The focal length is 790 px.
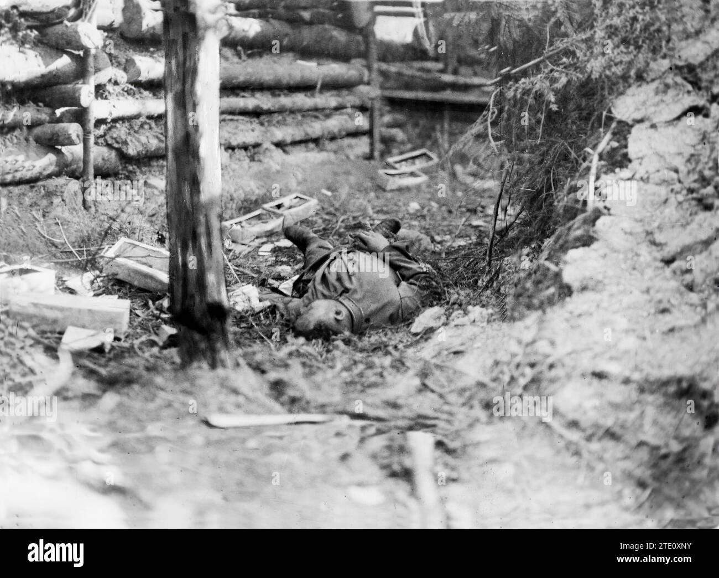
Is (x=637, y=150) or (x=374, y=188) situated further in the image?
(x=374, y=188)

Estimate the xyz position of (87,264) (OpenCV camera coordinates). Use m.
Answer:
(-1.54, -0.14, 4.45)

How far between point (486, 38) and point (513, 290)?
66.9 inches

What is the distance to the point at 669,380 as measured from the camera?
4250mm

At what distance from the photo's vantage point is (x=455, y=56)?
573 cm

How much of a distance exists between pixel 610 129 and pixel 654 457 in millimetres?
1840

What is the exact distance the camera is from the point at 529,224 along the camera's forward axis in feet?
15.7

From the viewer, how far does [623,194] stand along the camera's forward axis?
14.5 feet

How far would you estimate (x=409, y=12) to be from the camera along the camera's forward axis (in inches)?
199

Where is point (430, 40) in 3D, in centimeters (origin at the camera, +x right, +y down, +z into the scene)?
(48, -168, 532)

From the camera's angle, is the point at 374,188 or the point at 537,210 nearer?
the point at 537,210

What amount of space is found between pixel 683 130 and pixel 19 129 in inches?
149

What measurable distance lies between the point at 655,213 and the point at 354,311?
1.78 m

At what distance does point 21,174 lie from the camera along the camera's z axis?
177 inches

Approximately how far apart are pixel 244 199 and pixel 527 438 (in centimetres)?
240

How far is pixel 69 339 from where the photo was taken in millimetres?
4121

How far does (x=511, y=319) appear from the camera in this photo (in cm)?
450

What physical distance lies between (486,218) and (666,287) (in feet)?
4.29

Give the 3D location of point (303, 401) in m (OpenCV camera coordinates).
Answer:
(-0.30, 0.61, 4.24)

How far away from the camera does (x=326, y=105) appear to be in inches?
241
